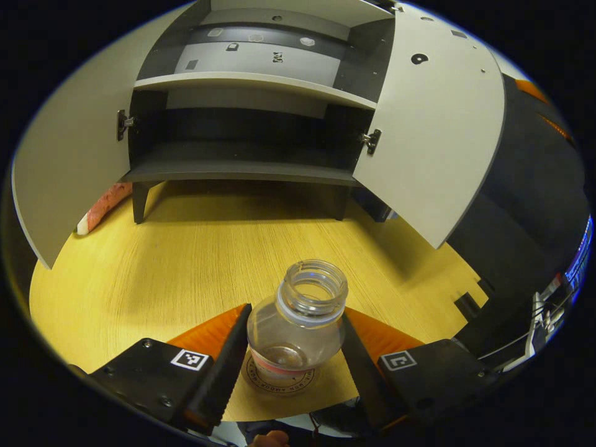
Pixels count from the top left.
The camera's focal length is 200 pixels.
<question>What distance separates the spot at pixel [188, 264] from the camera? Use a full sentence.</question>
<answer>The spot at pixel [188, 264] appears at a camera distance of 259 mm.</answer>
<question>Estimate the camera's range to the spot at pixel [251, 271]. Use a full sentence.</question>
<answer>From where the picture was taken, the spot at pixel [251, 271] is about 275 mm away.</answer>
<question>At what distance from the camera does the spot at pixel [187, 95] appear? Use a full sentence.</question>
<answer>The spot at pixel [187, 95] lies at roughly 358 mm from the camera.</answer>
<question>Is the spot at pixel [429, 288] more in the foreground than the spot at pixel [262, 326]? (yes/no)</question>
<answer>No.</answer>
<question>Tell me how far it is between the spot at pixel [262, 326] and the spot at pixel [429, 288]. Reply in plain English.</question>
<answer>Straight-line distance, the spot at pixel [262, 326] to the spot at pixel [429, 288]: 349 mm.</answer>
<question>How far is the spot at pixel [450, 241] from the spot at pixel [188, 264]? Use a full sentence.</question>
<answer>The distance of the spot at pixel [450, 241] from the spot at pixel [188, 264] is about 772 mm.</answer>
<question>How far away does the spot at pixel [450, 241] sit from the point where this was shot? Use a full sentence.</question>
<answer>From the lens, the spot at pixel [450, 241] is about 558 mm away.</answer>
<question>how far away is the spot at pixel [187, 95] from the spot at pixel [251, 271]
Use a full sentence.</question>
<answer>The Euclidean distance from the spot at pixel [251, 271] to the spot at pixel [187, 95] measures 521 mm.</answer>
